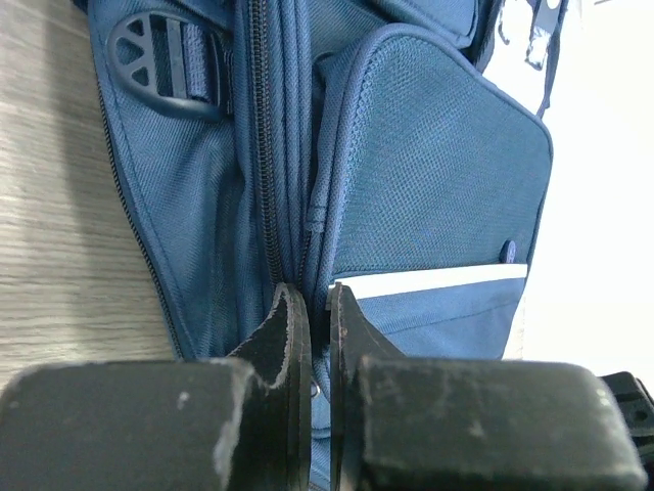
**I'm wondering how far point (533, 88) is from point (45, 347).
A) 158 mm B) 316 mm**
B)

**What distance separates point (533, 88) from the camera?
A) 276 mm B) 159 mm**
A)

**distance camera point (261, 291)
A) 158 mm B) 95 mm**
A)

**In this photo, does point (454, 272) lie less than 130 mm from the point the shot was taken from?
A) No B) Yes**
A)

